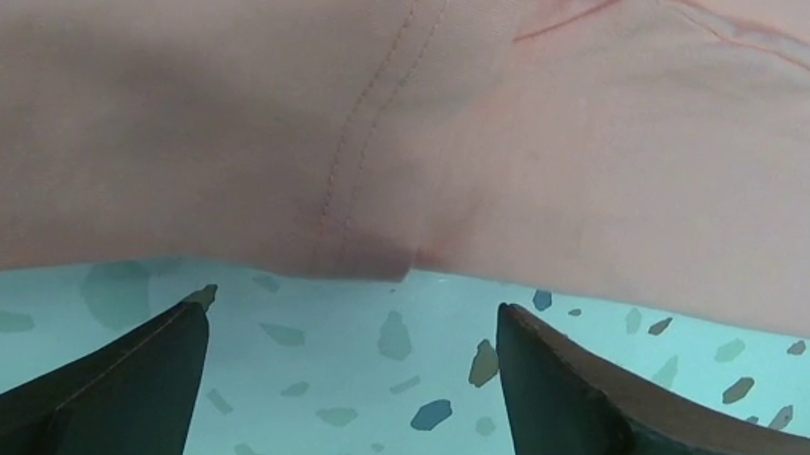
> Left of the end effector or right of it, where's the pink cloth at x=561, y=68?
It's right for the pink cloth at x=561, y=68.
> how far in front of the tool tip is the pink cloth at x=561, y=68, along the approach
0.062 metres more.
